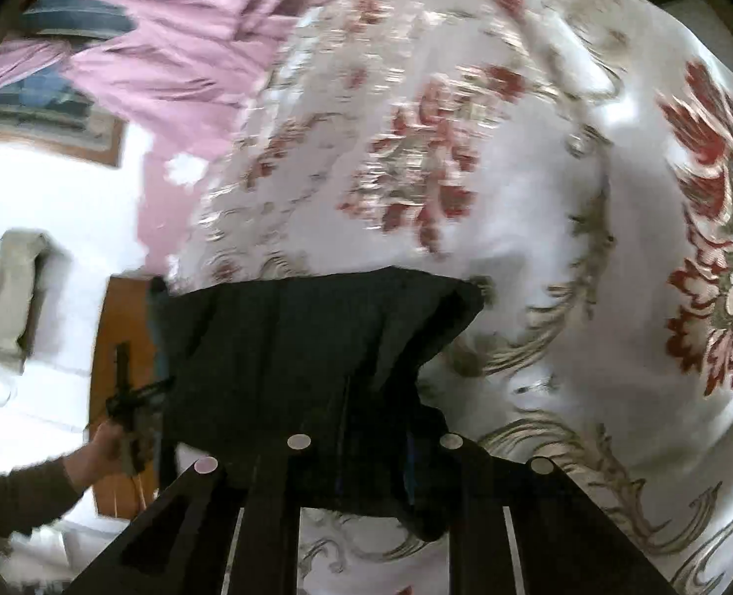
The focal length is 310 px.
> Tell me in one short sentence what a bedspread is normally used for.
A bedspread is normally used to cover a bed.
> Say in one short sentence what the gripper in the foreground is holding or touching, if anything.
The gripper appears to be at the near edge of a black cloth, though it is unclear whether it is gripping it.
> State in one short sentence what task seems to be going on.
A dark piece of cloth seems to be getting handled or folded on a patterned cover.
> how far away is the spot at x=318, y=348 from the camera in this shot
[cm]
About 15.7 cm.
